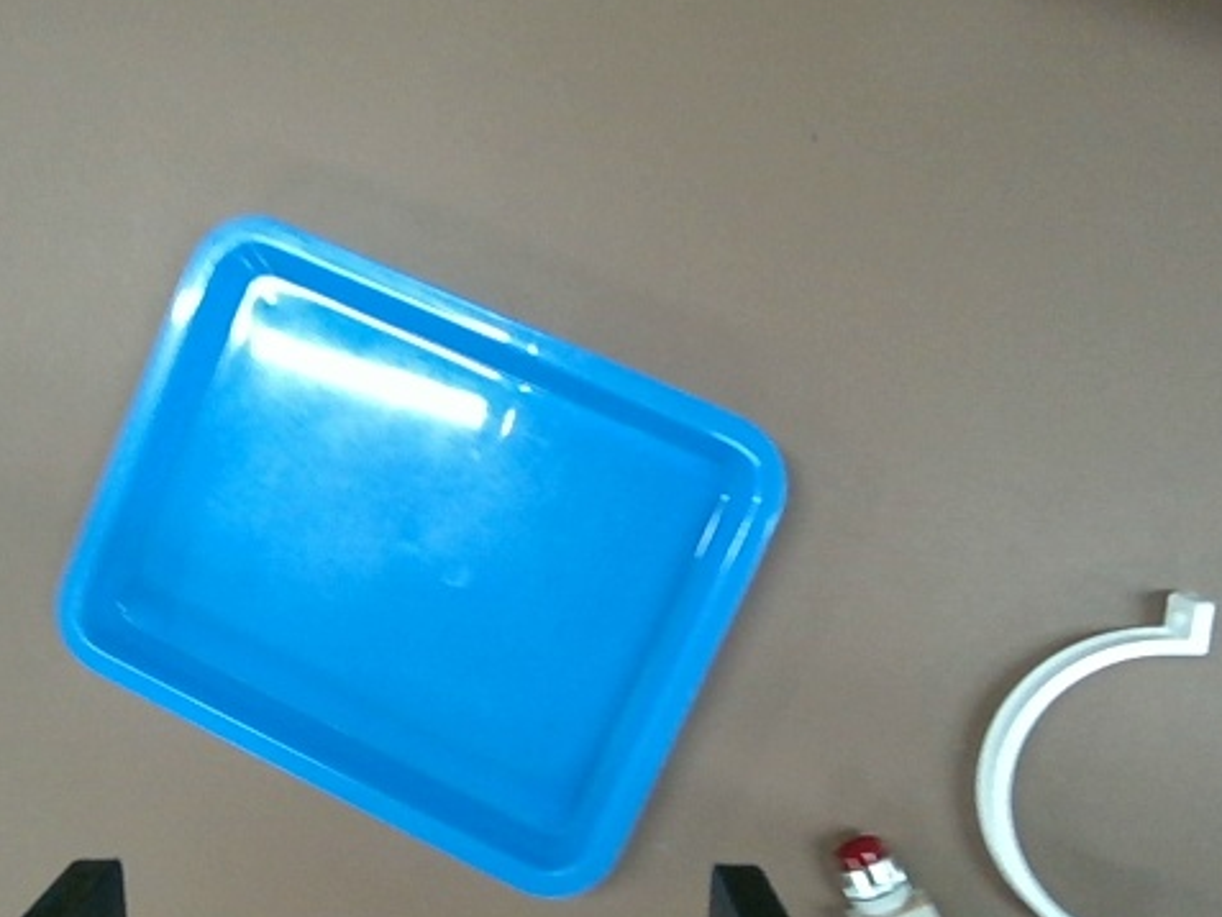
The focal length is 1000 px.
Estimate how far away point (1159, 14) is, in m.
0.476
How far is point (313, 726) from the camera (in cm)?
55.1
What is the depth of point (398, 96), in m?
0.536
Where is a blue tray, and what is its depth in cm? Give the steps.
Location: (406, 544)
Endpoints: (128, 415), (698, 685)
Apparent size = √((698 − 128)² + (685 − 415)²) = 631 px
Real size ≈ 33.3 cm
Depth = focal length × real size / apparent size = 1000 × 33.3 / 631 = 52.8 cm
